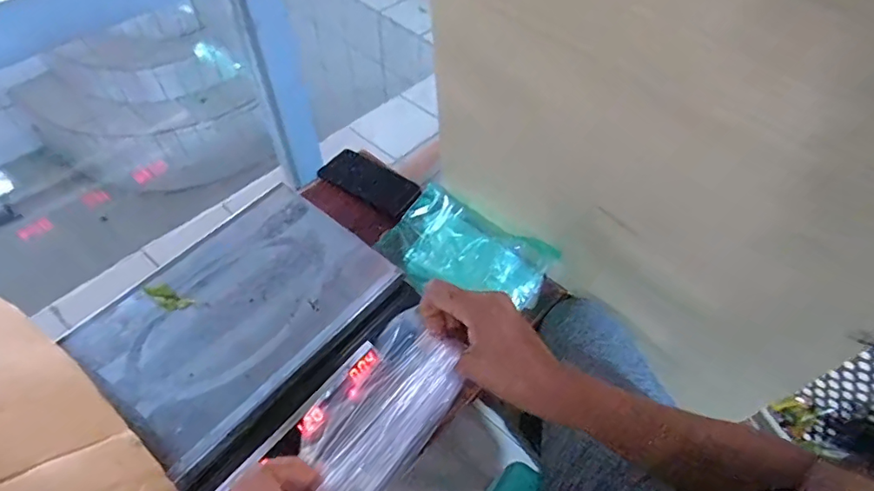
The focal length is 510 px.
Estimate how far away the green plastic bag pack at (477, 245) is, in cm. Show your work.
Edges: (394, 225), (536, 301)
Actual span parallel to the image plane ≈ 23.2 cm
Apparent span = √((536 − 394)² + (301 − 225)²) = 161 px
Depth = focal length × actual span / apparent span = 510 × 23.2 / 161 = 73.5 cm
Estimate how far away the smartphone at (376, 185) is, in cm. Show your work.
Edges: (331, 159), (411, 205)
Actual span parallel to the image plane ≈ 15.2 cm
Apparent span = √((411 − 331)² + (205 − 159)²) = 92 px
Depth = focal length × actual span / apparent span = 510 × 15.2 / 92 = 84.3 cm
